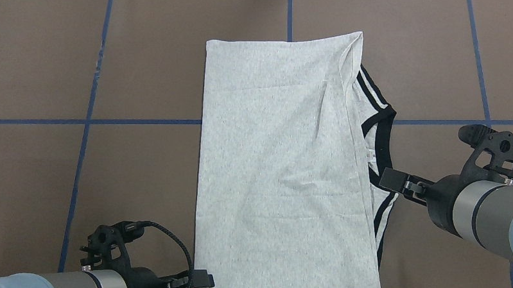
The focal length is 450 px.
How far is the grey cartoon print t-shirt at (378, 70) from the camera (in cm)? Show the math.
Physical size ≈ 18.2 cm
Endpoints: (361, 31), (396, 110)
Size in pixels = √((396 − 361)² + (110 − 31)²) = 86 px
Distance = focal length × physical size / size in pixels = 450 × 18.2 / 86 = 95.2 cm
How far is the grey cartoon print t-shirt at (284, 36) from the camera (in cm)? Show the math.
Physical size ≈ 32.3 cm
Endpoints: (206, 41), (361, 31)
Size in pixels = √((361 − 206)² + (41 − 31)²) = 155 px
Distance = focal length × physical size / size in pixels = 450 × 32.3 / 155 = 93.8 cm
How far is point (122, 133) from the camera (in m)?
0.888
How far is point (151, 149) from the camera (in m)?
0.876
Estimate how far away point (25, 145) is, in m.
0.873
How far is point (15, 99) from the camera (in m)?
0.905
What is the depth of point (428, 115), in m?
0.906
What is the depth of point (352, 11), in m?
0.993
